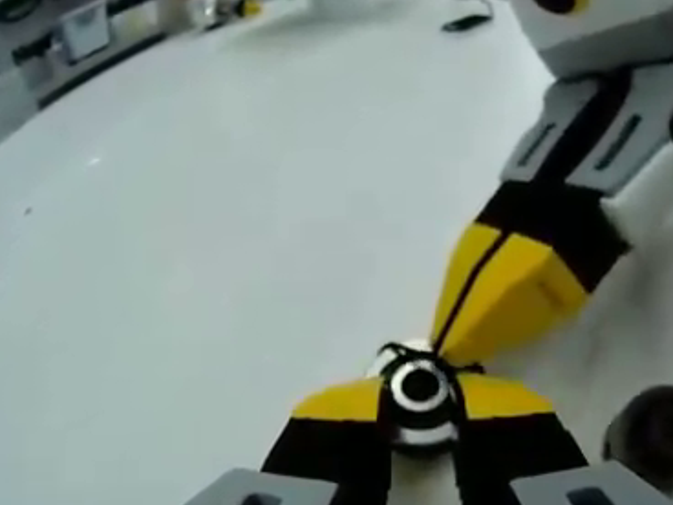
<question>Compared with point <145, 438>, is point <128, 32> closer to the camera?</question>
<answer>Nope.</answer>
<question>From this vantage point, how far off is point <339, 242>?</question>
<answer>It's 0.214 meters away.</answer>
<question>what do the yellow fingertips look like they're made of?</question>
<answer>Plastic or rubber, by the look of it.</answer>
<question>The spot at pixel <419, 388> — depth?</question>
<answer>Estimated at 0.126 meters.</answer>
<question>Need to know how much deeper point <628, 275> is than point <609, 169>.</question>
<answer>Depth difference is 0.058 meters.</answer>
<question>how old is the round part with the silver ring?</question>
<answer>Can't tell its age from a photo.</answer>
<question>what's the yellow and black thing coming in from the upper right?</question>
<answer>It looks like another robot arm's gripper, with its yellow fingertips closed together.</answer>
